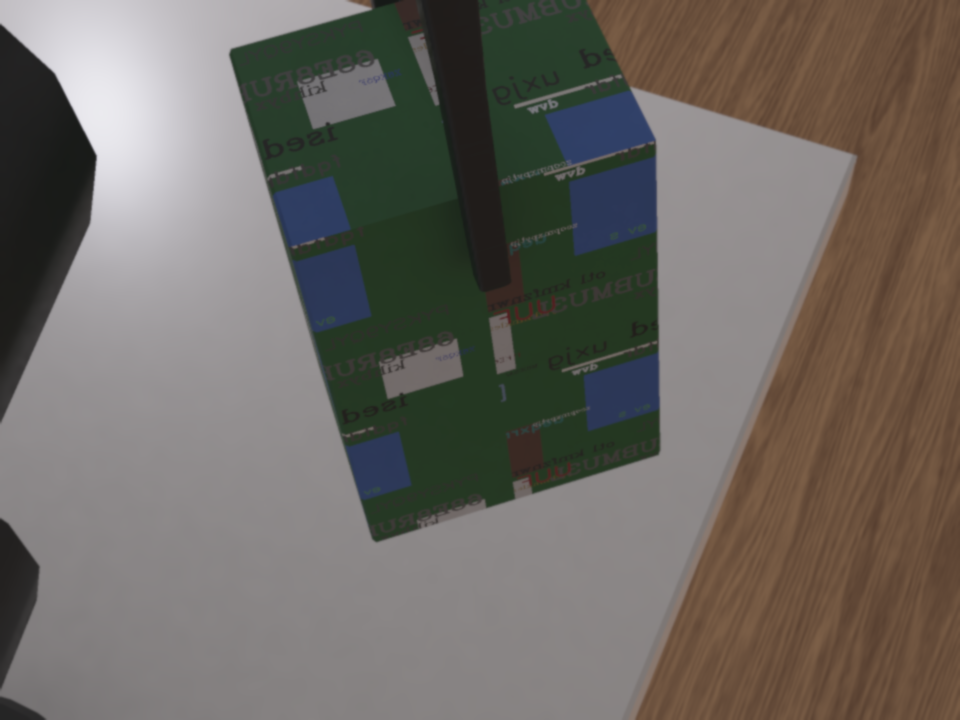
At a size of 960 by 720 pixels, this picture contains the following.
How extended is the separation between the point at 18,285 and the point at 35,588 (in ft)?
0.658

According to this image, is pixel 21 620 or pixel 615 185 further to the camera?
pixel 21 620

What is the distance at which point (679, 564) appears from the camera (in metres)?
0.674

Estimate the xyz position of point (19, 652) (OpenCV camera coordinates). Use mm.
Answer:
(-170, 108, 648)

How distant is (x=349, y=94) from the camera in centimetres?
38.0

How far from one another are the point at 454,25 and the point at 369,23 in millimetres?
79

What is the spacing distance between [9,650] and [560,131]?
22.9cm

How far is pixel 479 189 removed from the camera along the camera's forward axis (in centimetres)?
34.9

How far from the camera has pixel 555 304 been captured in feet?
1.307

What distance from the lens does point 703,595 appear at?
5.470 ft

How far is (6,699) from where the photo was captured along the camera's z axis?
0.602m

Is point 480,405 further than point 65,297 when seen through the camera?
No

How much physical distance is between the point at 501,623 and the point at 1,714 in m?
0.182

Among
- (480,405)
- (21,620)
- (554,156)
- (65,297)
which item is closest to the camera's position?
(554,156)

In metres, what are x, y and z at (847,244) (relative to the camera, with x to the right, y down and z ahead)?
(0.404, -0.127, 1.932)

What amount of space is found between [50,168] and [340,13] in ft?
1.778

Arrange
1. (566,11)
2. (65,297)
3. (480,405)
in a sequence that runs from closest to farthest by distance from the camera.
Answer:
(566,11) < (480,405) < (65,297)

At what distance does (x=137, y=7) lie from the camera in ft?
2.813

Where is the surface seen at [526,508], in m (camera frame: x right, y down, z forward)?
(0.018, 0.058, 0.688)

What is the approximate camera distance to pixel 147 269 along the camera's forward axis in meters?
0.758

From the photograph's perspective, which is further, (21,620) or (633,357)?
(21,620)

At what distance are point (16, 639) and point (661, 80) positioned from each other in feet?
5.493

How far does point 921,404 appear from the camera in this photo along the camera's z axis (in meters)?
1.804
